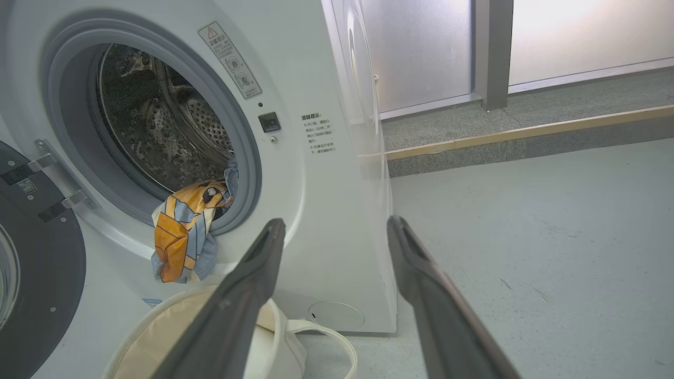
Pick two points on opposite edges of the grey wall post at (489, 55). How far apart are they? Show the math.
Physical span ≈ 14.1 cm
Endpoints: (474, 55), (509, 55)
Span in the image = 509 − 474 = 35 px
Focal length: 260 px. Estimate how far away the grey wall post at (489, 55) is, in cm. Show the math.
Distance = focal length × physical span / span in the image = 260 × 14.1 / 35 = 104.7 cm
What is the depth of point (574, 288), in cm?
53.2
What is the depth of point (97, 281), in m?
0.527
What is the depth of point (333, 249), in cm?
39.7
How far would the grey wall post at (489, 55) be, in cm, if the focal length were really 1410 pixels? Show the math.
Distance = focal length × physical span / span in the image = 1410 × 14.1 / 35 = 568.0 cm
